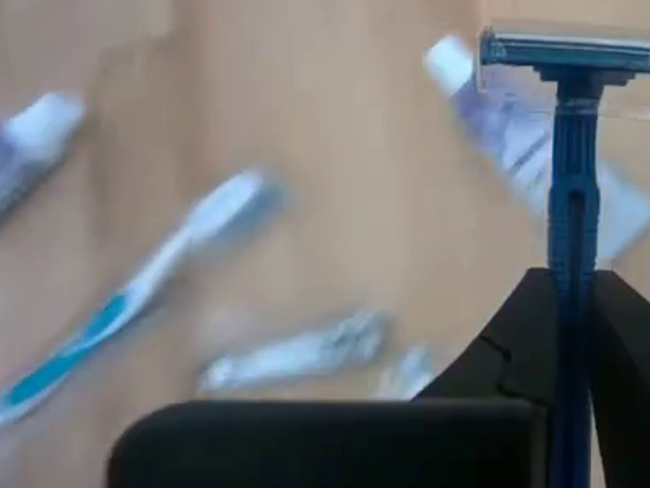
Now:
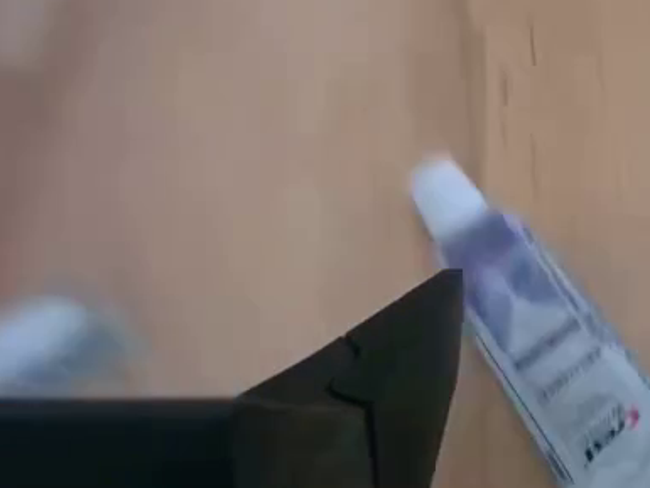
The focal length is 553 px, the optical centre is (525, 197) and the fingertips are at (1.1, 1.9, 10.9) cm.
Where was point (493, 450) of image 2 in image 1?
[511, 221]
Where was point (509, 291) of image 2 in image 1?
[501, 117]
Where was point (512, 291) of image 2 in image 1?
[503, 117]
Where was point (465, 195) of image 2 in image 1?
[461, 67]
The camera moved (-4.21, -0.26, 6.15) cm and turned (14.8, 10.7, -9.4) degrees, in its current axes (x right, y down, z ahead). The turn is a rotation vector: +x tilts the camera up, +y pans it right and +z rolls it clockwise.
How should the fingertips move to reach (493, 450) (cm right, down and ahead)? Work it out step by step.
Same point in image 1: (511, 221)
Lens distortion: small
With the camera's turn undone = (511, 221) rotated by (-14.8, -10.7, 9.4) degrees = (386, 359)
Disparity in x = 386 - 493 = -107 px
Pixels from centre = 386 - 525 = -139 px
Depth = (focal length * move right - pixels from centre * move ahead) / disparity = (553 * (-4.21) - (-139) * 6.15) / (-107) = (-2328.13 - (-854.85)) / (-107) = -1473.28 / (-107) = 13.8 cm
Right of the camera = (x - centre x) * depth / focal length = (493 - 525) * 13.8 / 553 = -0.8 cm
Down from the camera = (y - centre y) * depth / focal length = (450 - 197) * 13.8 / 553 = 6.3 cm
Offset = (right, down, depth) - fingertips = (-0.8, 6.3, 13.8) - (1.1, 1.9, 10.9) = (-1.9, 4.4, 2.9) cm
Between the fingers? no
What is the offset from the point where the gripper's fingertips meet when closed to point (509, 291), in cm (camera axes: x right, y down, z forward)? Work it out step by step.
Same point in image 1: (501, 117)
Lens distortion: small
With the camera's turn undone = (501, 117) rotated by (-14.8, -10.7, 9.4) degrees = (398, 249)
Disparity in x = 398 - 509 = -111 px
Pixels from centre = 398 - 525 = -127 px
Depth = (focal length * move right - pixels from centre * move ahead) / disparity = (553 * (-4.21) - (-127) * 6.15) / (-111) = (-2328.13 - (-781.05)) / (-111) = -1547.08 / (-111) = 13.9 cm
Right of the camera = (x - centre x) * depth / focal length = (509 - 525) * 13.9 / 553 = -0.4 cm
Down from the camera = (y - centre y) * depth / focal length = (291 - 197) * 13.9 / 553 = 2.4 cm
Offset = (right, down, depth) - fingertips = (-0.4, 2.4, 13.9) - (1.1, 1.9, 10.9) = (-1.5, 0.5, 3.0) cm
Between the fingers? no
